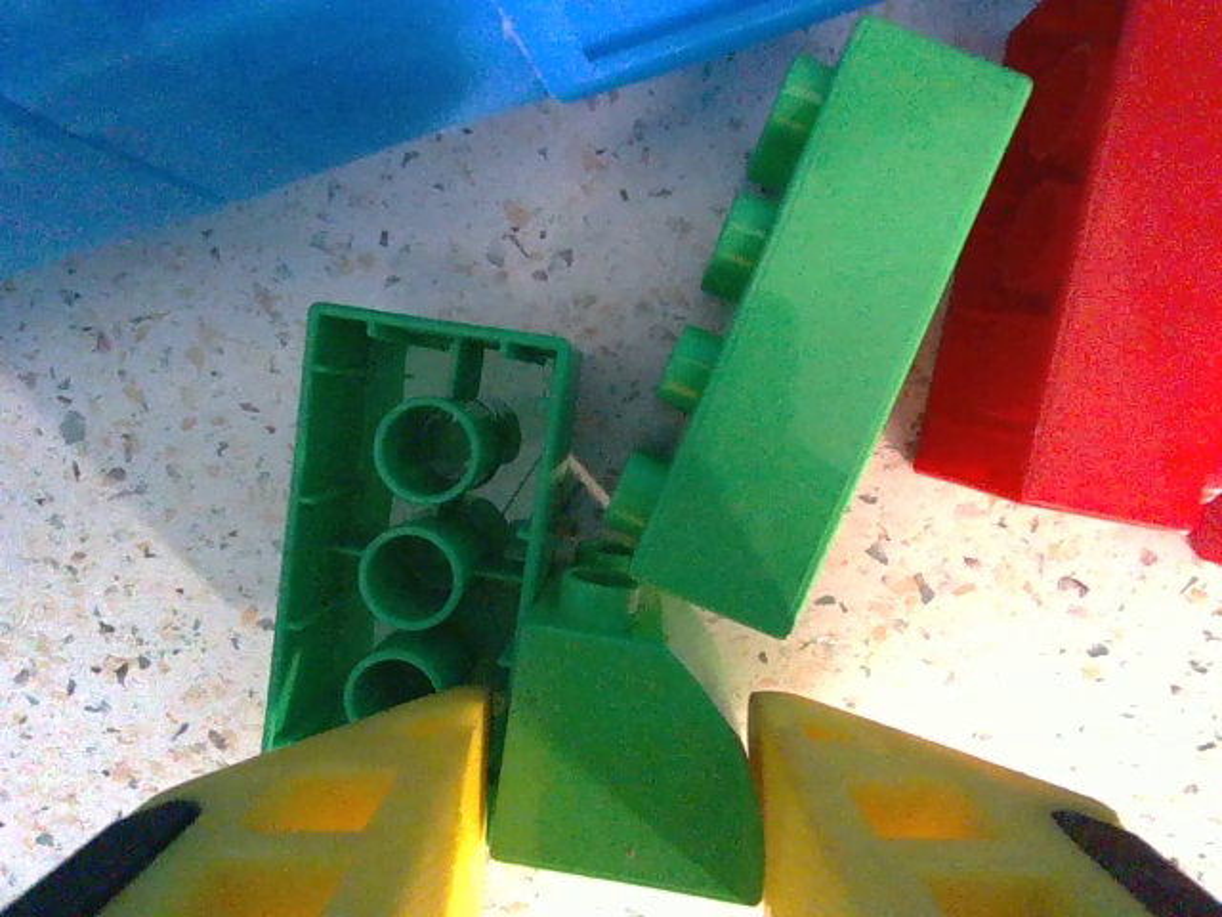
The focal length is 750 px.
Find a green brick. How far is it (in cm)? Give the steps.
Position in the image: (881, 148)
Edge pixels: (687, 598), (927, 38)
Apparent span = √((927 - 687)² + (598 - 38)²) = 609 px
Physical span ≈ 6.3 cm
Distance = focal length × physical span / apparent span = 750 × 6.3 / 609 = 7.8 cm
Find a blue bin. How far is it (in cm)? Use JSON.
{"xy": [149, 113], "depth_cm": 6.2}
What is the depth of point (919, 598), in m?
0.111
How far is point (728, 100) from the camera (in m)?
0.105
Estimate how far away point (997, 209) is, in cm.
9.5
